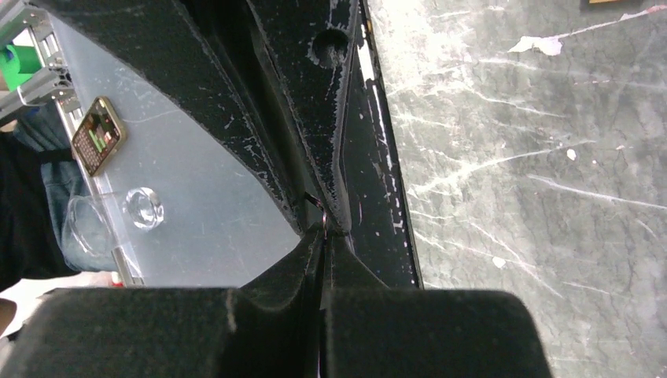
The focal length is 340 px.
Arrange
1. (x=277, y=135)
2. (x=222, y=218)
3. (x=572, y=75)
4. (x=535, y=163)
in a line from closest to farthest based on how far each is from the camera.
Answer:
(x=277, y=135) → (x=572, y=75) → (x=535, y=163) → (x=222, y=218)

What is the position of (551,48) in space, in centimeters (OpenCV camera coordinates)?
(15.1, -9.9, 24.0)

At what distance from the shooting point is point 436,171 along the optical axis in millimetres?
303

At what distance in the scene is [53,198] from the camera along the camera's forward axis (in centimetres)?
76.9

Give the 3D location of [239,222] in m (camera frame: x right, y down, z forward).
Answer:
(-0.129, 0.045, 0.440)

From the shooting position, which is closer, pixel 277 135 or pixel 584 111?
pixel 277 135

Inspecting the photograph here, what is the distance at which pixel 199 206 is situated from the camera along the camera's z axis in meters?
0.470

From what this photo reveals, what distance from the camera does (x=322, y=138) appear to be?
0.290 feet

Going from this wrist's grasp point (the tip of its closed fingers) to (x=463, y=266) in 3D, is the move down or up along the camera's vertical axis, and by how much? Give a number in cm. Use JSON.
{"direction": "down", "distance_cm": 5.4}

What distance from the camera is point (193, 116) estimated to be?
7.8 centimetres

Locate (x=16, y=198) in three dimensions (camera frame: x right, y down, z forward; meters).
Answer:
(-0.722, 0.026, 0.754)

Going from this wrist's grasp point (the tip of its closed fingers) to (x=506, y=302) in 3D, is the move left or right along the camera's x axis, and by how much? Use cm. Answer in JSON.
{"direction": "right", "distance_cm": 2.2}

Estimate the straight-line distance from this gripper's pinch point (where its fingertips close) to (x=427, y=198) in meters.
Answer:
0.187

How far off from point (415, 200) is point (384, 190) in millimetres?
32

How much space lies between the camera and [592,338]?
0.278m

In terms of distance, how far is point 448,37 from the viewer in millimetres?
270

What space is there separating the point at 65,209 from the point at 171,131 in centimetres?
53.5

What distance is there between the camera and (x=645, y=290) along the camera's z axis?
9.94 inches

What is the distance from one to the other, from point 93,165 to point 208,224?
10.17 inches

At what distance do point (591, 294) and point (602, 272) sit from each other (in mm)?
22

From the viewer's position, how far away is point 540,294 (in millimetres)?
289

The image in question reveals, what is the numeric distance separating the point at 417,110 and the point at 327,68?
0.240 m

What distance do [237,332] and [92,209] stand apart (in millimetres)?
548

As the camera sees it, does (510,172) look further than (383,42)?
No

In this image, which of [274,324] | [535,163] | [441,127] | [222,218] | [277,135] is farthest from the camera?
[222,218]

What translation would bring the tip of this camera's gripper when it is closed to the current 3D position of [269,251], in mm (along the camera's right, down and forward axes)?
(-82, 62, 279)

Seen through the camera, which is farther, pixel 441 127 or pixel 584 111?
pixel 441 127
